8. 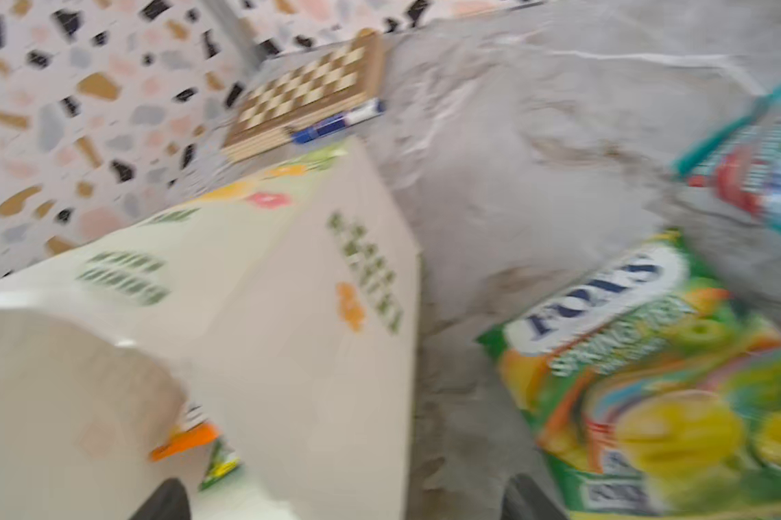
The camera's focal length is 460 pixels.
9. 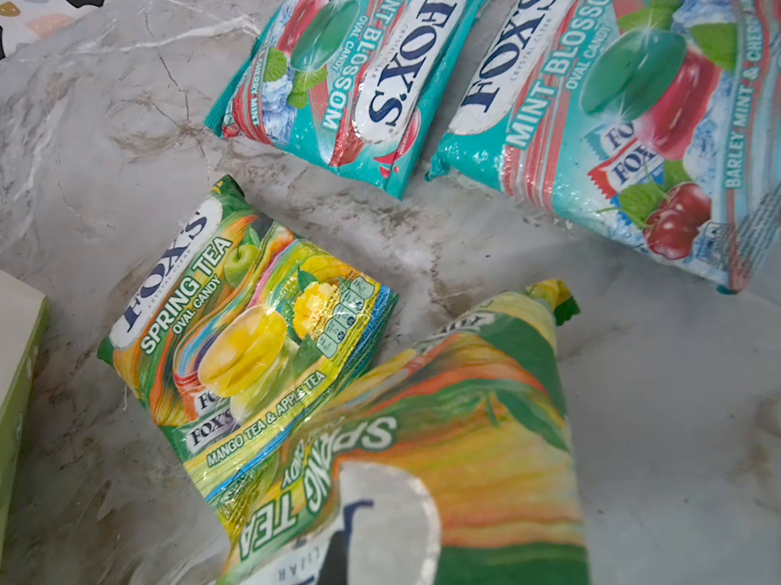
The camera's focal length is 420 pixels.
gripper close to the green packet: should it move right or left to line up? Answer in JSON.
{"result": "left"}
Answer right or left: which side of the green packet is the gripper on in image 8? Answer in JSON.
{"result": "left"}
